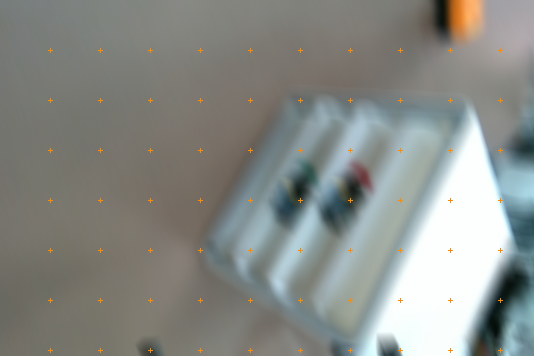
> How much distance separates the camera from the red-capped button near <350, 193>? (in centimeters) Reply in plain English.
About 45.1 centimetres.
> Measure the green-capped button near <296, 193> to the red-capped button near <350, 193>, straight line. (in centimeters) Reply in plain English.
~7.3 centimetres
